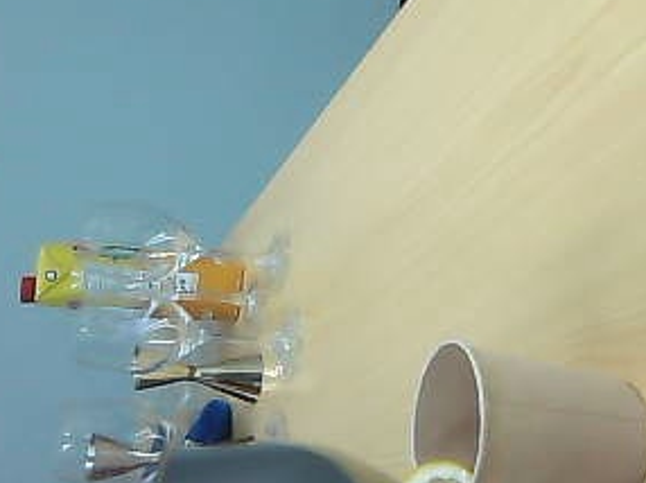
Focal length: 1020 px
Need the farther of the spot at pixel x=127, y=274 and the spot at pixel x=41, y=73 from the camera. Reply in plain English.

In this photo, of the spot at pixel x=127, y=274 and the spot at pixel x=41, y=73, the more distant one is the spot at pixel x=41, y=73.

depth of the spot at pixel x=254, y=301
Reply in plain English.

The distance from the camera to the spot at pixel x=254, y=301 comes out to 117.2 cm.

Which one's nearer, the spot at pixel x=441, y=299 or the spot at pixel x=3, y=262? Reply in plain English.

Of the two, the spot at pixel x=441, y=299 and the spot at pixel x=3, y=262, the one nearest the camera is the spot at pixel x=441, y=299.

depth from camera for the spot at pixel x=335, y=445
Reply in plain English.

The spot at pixel x=335, y=445 appears at a camera distance of 87.9 cm.

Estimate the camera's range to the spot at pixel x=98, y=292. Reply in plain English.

In camera coordinates, the spot at pixel x=98, y=292 has a depth of 109.9 cm.

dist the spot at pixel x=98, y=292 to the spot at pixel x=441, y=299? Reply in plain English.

The actual distance between the spot at pixel x=98, y=292 and the spot at pixel x=441, y=299 is close to 49.9 cm.

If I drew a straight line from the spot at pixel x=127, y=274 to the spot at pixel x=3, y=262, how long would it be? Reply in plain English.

Taking depth into account, the spot at pixel x=127, y=274 and the spot at pixel x=3, y=262 are 109.0 cm apart.

